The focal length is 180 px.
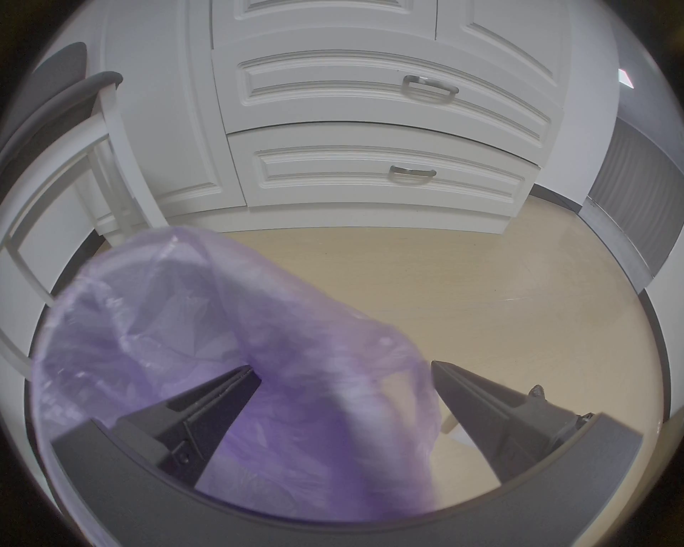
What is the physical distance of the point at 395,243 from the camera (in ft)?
1.518

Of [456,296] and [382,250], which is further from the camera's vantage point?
[382,250]

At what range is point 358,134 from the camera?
1.022 feet

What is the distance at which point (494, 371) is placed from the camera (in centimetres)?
25.0

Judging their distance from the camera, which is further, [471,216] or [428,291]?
[471,216]

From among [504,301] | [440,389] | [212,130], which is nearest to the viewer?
[440,389]

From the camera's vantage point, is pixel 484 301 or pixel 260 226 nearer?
pixel 484 301

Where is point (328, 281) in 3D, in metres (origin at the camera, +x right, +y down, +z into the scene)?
(-0.028, 0.015, 0.381)

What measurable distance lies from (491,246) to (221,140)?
761 mm

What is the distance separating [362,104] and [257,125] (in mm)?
204

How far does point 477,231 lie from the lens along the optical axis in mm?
508

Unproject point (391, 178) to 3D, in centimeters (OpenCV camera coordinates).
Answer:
(11.2, -21.8, 38.5)

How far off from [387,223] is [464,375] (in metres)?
0.470

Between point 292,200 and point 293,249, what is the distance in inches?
4.73

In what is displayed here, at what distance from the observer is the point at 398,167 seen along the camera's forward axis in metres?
0.363

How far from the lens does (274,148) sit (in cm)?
32.3

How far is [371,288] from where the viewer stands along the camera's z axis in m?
0.370

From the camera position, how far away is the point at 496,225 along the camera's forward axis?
1.578 ft

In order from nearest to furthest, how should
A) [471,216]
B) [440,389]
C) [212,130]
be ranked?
[440,389] → [212,130] → [471,216]

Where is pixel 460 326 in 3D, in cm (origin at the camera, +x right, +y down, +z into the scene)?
(22.6, 10.1, 31.2)

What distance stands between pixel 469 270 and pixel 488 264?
8.3 centimetres

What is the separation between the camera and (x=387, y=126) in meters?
0.297

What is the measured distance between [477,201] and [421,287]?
0.308 meters
